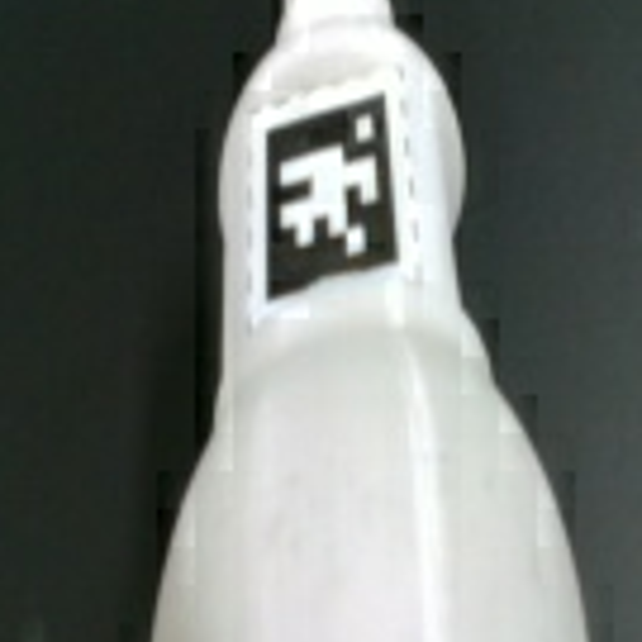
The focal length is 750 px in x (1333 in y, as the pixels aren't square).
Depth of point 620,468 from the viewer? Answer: 150 mm
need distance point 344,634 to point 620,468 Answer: 84 mm
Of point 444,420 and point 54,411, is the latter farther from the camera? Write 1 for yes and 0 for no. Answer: 1
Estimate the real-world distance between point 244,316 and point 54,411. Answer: 58 mm
